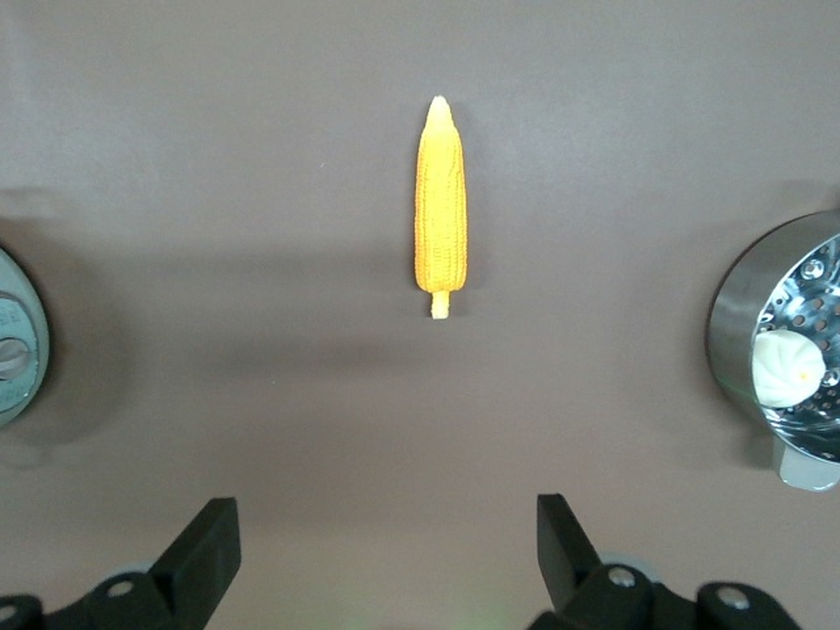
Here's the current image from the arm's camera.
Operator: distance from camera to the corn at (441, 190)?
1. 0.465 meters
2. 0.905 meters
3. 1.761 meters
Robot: 1
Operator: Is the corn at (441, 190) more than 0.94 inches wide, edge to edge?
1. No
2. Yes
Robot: 2
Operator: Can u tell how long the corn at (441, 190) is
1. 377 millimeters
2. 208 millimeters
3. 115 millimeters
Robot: 2
